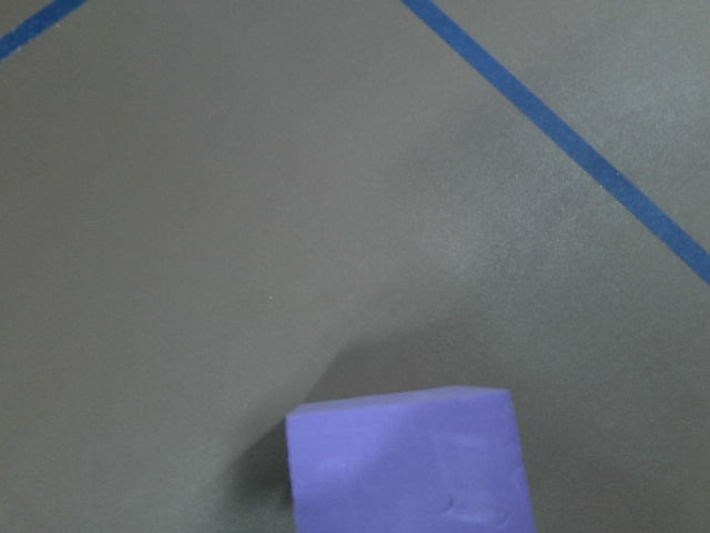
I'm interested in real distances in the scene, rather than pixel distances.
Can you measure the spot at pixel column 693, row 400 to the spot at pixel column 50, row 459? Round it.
The distance is about 0.23 metres.
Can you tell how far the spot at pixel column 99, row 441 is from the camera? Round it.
Looks like 0.18 metres.
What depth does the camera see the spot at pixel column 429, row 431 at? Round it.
Around 0.12 metres.
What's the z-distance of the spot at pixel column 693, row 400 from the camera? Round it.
Somewhere near 0.19 metres.
